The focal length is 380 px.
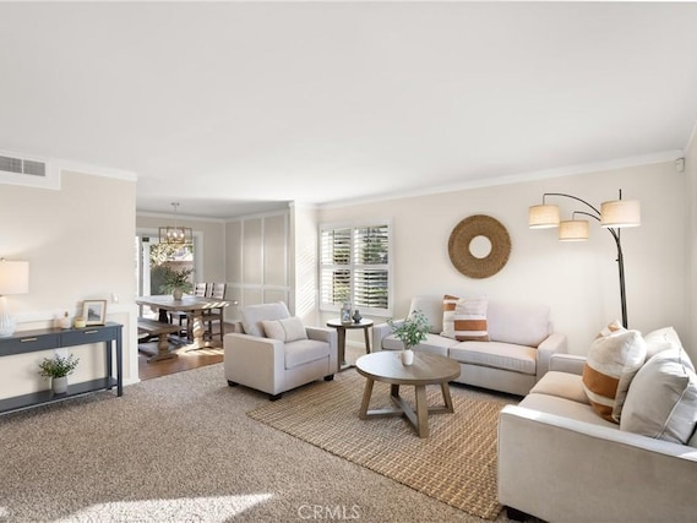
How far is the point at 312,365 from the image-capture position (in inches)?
158

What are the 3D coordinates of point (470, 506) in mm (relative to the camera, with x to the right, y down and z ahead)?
(673, 1346, 2053)

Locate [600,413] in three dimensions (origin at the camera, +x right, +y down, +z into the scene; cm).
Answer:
(147, 88, 217)

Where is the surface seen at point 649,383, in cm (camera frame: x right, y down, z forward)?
(140, 57, 173)

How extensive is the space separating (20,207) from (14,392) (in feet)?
5.57

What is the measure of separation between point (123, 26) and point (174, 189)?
12.5 ft

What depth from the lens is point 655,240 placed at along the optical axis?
11.7 feet

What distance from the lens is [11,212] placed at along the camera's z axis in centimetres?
348

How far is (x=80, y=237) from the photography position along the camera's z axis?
12.8ft

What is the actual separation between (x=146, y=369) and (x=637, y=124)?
18.8 ft

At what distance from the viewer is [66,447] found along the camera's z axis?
9.02 ft

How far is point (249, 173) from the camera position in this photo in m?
4.31

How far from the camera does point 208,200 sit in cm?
614

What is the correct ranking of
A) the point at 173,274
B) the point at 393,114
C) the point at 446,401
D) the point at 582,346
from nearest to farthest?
the point at 393,114 → the point at 446,401 → the point at 582,346 → the point at 173,274

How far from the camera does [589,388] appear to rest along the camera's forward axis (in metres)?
2.27

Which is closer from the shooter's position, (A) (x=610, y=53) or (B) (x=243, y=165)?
(A) (x=610, y=53)

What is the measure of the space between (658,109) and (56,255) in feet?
17.2

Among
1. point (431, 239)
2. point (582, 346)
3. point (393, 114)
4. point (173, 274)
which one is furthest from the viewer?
point (173, 274)

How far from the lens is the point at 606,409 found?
2133 mm

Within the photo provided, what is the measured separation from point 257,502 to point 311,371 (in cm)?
190

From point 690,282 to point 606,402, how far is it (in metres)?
1.75

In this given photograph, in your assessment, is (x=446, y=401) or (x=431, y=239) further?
(x=431, y=239)

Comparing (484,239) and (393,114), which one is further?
(484,239)
